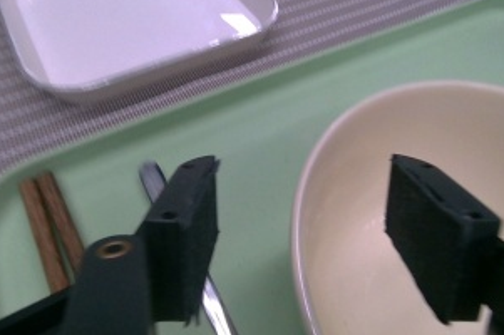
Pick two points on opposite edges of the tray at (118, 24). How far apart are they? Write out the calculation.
True span ≈ 15.6 cm
Edges: (9, 32), (265, 32)
Apparent span = 265 - 9 = 256 px
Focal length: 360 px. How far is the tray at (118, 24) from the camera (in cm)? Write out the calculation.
Depth = focal length * true span / apparent span = 360 * 15.6 / 256 = 21.9 cm
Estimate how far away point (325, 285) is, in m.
0.142
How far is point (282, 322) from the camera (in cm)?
13.6
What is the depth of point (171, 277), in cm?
7.1
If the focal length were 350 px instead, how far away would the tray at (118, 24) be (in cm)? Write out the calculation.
Depth = focal length * true span / apparent span = 350 * 15.6 / 256 = 21.3 cm
